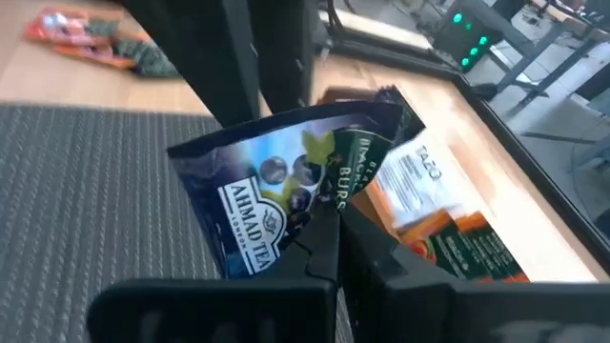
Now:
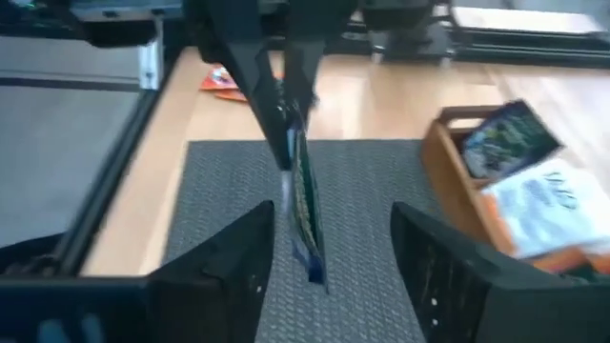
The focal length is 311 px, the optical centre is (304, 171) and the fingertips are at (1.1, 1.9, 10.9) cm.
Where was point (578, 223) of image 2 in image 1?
[441, 190]
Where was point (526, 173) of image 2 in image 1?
[400, 150]
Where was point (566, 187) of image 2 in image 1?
[430, 160]
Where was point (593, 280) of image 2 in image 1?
[456, 237]
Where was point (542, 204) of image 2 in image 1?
[414, 176]
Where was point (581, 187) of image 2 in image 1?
[442, 159]
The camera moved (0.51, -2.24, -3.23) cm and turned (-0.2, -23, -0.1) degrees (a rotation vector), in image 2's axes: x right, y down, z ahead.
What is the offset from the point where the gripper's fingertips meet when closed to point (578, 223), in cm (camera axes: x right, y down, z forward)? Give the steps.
Match in image 1: (441, 190)
Lens distortion: small
With the camera's turn undone = (441, 190) rotated by (0.2, 23, 0.1) degrees = (635, 196)
Shift in x = 635 - 578 = 57 px
Pixels from centre = 635 - 304 = 331 px
Depth = (focal length * move right - pixels from centre * move ahead) / shift = (311 * 0.51 - 331 * (-3.23)) / 57 = (158.61 - (-1069.13)) / 57 = 1227.74 / 57 = 21.5 cm
Right of the camera ~ 19.2 cm
Down from the camera ~ 3.6 cm
Offset = (right, down, depth) - fingertips = (19.2, 3.6, 21.5) - (1.1, 1.9, 10.9) = (18.1, 1.7, 10.6) cm
Is that point where the fingertips would close? no
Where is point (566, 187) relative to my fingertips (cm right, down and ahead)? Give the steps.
Match in image 1: (430, 160)
Lens distortion: small
With the camera's turn undone = (430, 160) rotated by (0.2, 23, 0.1) degrees = (616, 156)
Shift in x = 616 - 566 = 50 px
Pixels from centre = 616 - 304 = 312 px
Depth = (focal length * move right - pixels from centre * move ahead) / shift = (311 * 0.51 - 312 * (-3.23)) / 50 = (158.61 - (-1007.76)) / 50 = 1166.37 / 50 = 23.3 cm
Right of the camera ~ 19.9 cm
Down from the camera ~ 1.2 cm
Offset = (right, down, depth) - fingertips = (19.9, 1.2, 23.3) - (1.1, 1.9, 10.9) = (18.8, -0.7, 12.4) cm
Is that point where the fingertips would close? no
